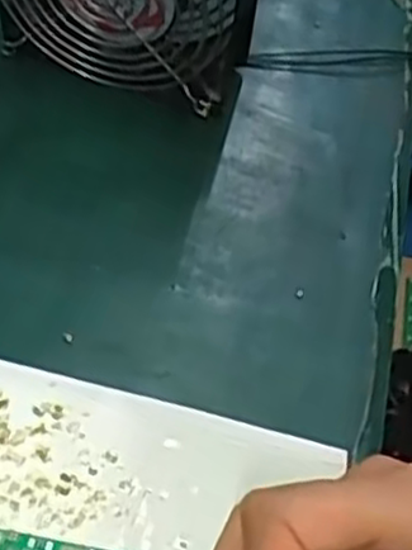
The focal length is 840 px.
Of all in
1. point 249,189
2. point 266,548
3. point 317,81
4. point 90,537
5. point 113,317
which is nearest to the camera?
point 266,548

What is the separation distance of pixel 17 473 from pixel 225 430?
80 millimetres

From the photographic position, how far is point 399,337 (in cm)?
91.8

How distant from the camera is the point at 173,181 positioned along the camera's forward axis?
1.302 ft

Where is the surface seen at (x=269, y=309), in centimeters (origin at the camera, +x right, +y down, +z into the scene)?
(2.7, 1.5, 36.3)

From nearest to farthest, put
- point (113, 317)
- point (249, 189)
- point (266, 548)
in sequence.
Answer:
point (266, 548) → point (113, 317) → point (249, 189)

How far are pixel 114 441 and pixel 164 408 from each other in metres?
0.023

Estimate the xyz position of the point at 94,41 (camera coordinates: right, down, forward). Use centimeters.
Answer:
(-5.3, -11.1, 39.7)

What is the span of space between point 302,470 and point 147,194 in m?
0.145

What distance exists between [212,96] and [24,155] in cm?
9.4

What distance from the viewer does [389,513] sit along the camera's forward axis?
0.238 m

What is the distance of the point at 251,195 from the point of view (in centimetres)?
39.5

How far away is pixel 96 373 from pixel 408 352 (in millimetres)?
624

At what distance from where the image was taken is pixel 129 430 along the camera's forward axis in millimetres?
325

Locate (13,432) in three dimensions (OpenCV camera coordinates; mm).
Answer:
(-73, 60, 320)

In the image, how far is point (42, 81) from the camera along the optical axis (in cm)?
41.7

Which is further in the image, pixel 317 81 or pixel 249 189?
pixel 317 81

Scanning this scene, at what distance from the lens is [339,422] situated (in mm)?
335

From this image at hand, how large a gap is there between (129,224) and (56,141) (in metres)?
0.059

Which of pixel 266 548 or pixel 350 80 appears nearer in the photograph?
pixel 266 548

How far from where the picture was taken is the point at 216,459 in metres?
0.322

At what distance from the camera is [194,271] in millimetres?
368

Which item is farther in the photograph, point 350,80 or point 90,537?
point 350,80
